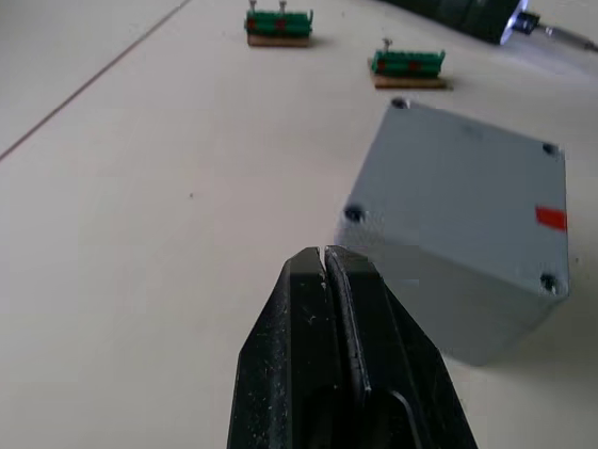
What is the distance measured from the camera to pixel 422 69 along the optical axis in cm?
27.6

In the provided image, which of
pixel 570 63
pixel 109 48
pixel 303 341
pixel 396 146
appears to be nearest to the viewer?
pixel 303 341

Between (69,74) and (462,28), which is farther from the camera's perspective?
(462,28)

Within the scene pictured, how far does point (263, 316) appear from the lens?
72mm

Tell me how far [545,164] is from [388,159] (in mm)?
63

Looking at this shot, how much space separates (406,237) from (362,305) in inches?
2.78

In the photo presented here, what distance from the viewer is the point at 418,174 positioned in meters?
0.155

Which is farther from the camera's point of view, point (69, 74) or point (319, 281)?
point (69, 74)

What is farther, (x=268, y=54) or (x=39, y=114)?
(x=268, y=54)

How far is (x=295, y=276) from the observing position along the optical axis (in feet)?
0.252

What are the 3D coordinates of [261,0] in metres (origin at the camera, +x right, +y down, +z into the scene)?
(-0.030, -0.179, 0.333)

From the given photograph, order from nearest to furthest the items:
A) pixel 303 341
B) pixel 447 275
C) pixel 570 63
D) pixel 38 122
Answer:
1. pixel 303 341
2. pixel 447 275
3. pixel 38 122
4. pixel 570 63

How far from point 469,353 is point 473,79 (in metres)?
0.208

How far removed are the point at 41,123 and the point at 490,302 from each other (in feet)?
0.783

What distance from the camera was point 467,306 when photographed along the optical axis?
0.144 m

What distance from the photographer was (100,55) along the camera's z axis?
10.63 inches

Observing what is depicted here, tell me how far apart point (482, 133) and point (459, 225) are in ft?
0.179

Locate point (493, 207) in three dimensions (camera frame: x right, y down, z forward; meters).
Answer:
(0.067, -0.006, 0.147)

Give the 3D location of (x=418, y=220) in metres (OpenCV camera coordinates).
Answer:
(0.040, -0.001, 0.141)

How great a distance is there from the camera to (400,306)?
7.4cm

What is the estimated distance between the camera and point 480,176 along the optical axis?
157 mm

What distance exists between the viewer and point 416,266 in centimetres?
13.9

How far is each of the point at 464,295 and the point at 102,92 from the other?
0.750 feet
